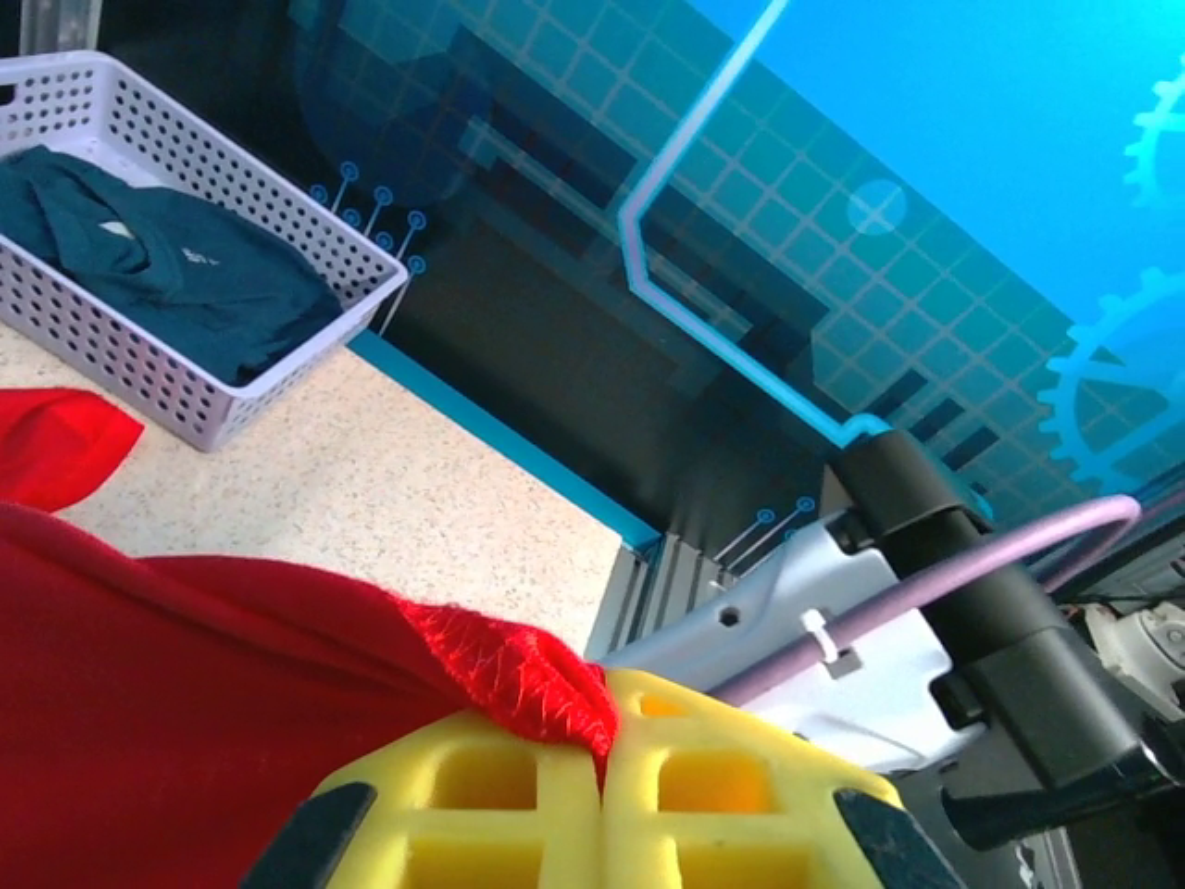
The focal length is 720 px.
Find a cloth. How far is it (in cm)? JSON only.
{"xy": [63, 436], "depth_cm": 46.1}
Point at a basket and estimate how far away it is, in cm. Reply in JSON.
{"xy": [76, 102], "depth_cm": 63.5}
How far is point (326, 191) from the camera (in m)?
0.666
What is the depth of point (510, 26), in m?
0.549
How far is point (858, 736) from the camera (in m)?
0.167
